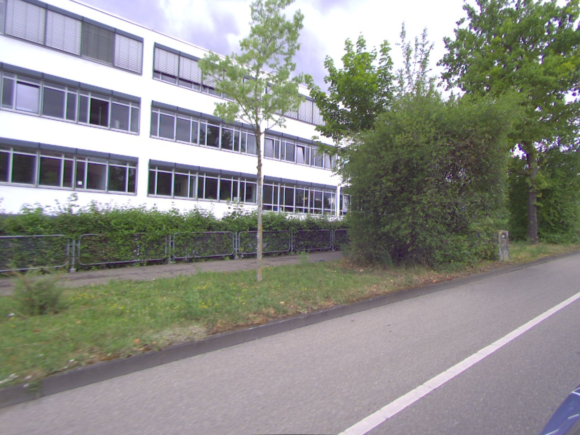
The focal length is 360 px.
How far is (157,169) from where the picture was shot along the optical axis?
23387 millimetres

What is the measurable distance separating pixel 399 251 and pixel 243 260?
4784 millimetres

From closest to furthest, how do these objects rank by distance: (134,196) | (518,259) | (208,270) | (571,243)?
(208,270), (518,259), (571,243), (134,196)

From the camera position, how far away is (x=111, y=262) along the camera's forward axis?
9933 mm

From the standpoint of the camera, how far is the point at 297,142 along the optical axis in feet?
102

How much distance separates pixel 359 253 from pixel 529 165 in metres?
15.7

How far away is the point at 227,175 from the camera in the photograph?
2817 centimetres

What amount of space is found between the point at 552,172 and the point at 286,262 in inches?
635

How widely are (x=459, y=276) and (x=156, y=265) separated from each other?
25.9ft

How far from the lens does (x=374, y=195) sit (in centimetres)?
889

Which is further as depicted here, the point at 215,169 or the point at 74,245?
the point at 215,169

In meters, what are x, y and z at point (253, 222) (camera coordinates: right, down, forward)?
(-1.34, 0.16, 13.24)

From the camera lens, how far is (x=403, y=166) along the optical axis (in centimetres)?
855

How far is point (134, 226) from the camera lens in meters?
10.4

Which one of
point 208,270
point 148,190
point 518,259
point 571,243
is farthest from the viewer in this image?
point 148,190

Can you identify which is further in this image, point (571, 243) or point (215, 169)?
point (215, 169)

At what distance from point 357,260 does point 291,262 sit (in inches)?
77.0

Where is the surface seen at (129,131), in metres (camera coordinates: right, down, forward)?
(-9.90, -5.11, 22.32)

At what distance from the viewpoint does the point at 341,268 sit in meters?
8.71

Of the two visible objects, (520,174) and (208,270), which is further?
(520,174)

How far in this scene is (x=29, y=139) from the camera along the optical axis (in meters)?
19.1

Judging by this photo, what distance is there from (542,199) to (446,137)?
43.5ft

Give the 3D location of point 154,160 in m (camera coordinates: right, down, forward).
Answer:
(-8.63, -3.48, 23.05)
